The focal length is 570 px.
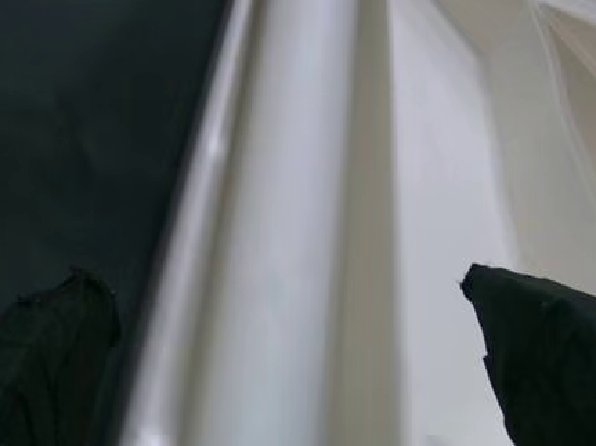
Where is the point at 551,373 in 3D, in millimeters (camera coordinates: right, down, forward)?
(36, 21, 80)

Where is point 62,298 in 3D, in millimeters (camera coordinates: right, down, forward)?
(-34, 11, 80)

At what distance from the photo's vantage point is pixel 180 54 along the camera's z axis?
21.2 cm

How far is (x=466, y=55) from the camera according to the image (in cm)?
27.5

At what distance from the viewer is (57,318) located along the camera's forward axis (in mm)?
76

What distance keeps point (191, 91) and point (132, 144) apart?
0.036 m

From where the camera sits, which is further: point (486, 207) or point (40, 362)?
point (486, 207)

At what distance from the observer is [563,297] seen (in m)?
0.080

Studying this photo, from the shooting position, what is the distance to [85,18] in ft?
0.678

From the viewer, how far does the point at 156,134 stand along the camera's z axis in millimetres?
188

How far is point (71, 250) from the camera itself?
15.3 cm

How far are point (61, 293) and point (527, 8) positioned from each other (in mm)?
266

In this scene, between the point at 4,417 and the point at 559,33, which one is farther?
the point at 559,33

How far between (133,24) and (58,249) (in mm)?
104

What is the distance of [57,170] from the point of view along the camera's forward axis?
165 mm

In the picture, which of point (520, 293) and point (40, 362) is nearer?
point (40, 362)

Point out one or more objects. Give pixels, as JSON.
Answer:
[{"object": "leg", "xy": [280, 250]}]

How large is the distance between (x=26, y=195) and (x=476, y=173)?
16.6 cm
